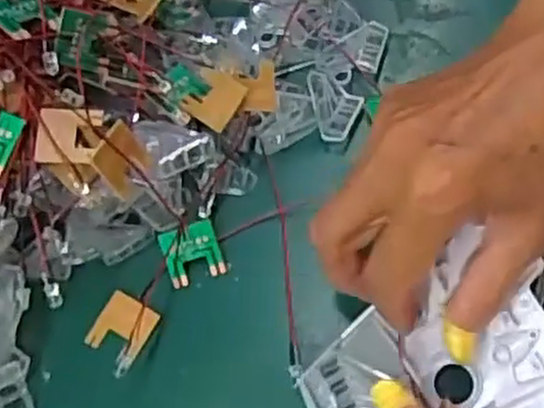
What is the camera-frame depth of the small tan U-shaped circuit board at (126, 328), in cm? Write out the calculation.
Opposite edges: (157, 312), (116, 375)
Actual size parallel to the image plane ≈ 3.3 cm
Size in pixels = √((157 − 116)² + (375 − 312)²) = 75 px
Focal length ≈ 760 px
Depth = focal length × actual size / size in pixels = 760 × 3.3 / 75 = 33.4 cm
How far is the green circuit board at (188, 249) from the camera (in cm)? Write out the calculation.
Opposite edges: (195, 220), (215, 277)
Actual size parallel to the image plane ≈ 2.7 cm
Size in pixels = √((215 − 195)² + (277 − 220)²) = 60 px
Depth = focal length × actual size / size in pixels = 760 × 2.7 / 60 = 34.2 cm
